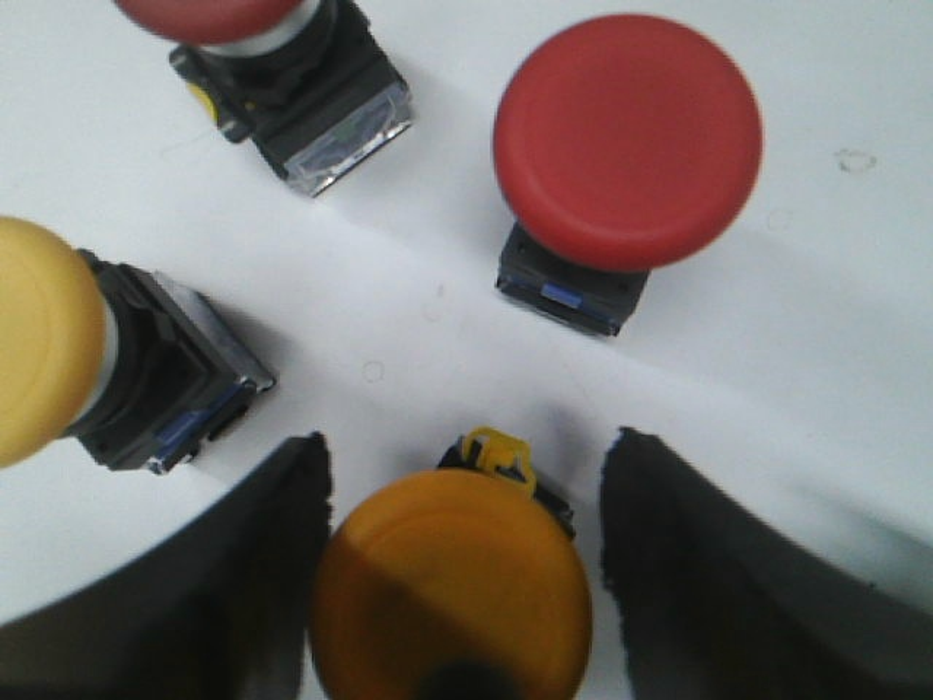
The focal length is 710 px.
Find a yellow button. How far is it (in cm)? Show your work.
Pixel: (50, 295)
Endpoints: (52, 234), (52, 439)
Size in the image = 439 - 234 = 205 px
True size: about 3.0 cm
Distance = focal length * true size / size in the image = 710 * 3.0 / 205 = 10.4 cm
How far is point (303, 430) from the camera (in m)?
0.175
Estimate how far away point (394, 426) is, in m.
0.173
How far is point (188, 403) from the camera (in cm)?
14.5
